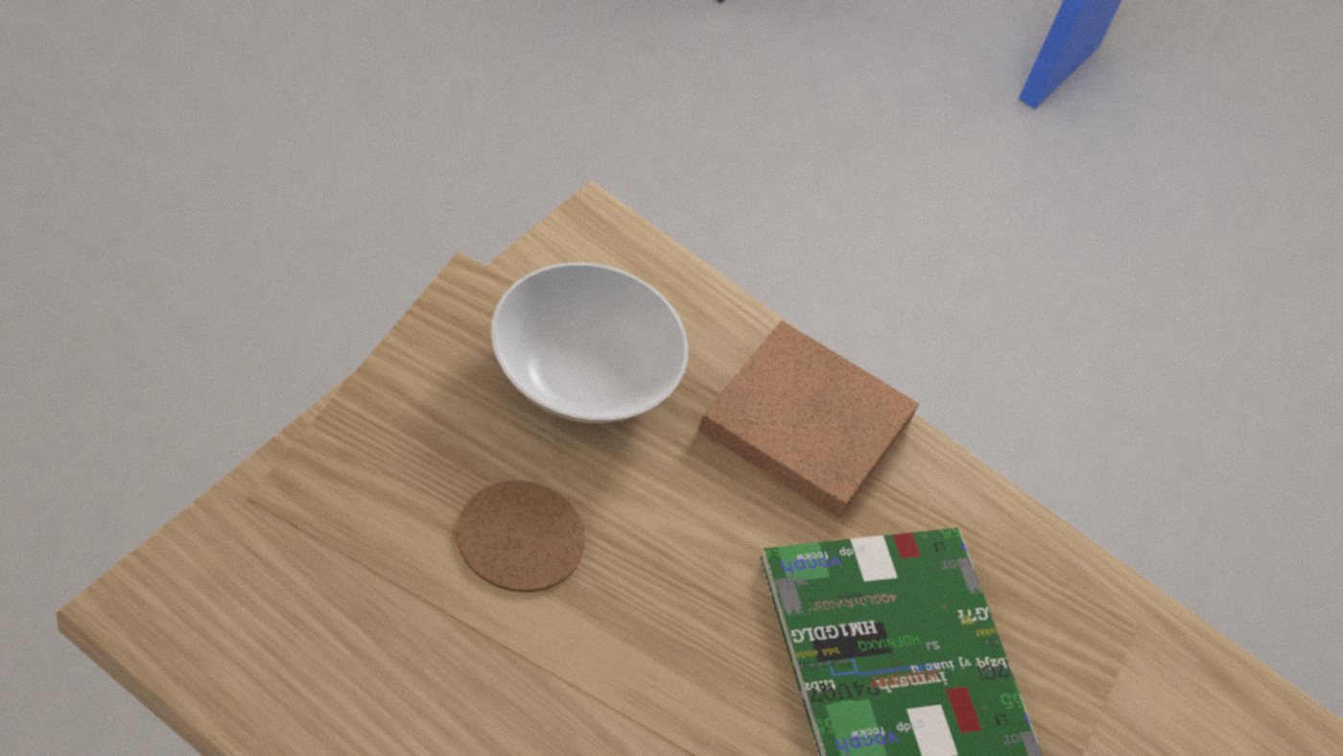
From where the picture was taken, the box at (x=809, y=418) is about 1.58 m away.
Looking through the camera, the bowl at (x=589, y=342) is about 1.61 m away.
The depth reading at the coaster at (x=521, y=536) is 1.48 m.
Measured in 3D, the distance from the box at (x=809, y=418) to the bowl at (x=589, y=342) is 0.19 m.
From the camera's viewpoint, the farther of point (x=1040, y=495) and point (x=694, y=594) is point (x=1040, y=495).
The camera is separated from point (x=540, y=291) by 1.59 m.
